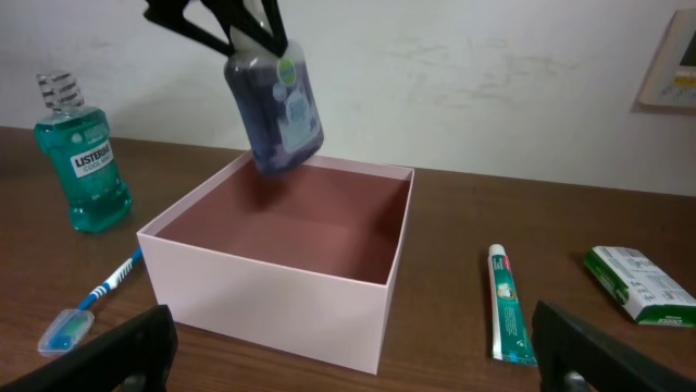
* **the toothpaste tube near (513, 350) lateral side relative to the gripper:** right
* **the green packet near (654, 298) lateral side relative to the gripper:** right
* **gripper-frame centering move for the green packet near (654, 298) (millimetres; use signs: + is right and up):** [278, -145]
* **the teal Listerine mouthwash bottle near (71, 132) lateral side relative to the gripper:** left
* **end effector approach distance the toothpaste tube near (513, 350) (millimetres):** 135
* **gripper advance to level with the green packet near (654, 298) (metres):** 0.18
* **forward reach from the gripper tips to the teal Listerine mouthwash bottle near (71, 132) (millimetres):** 284
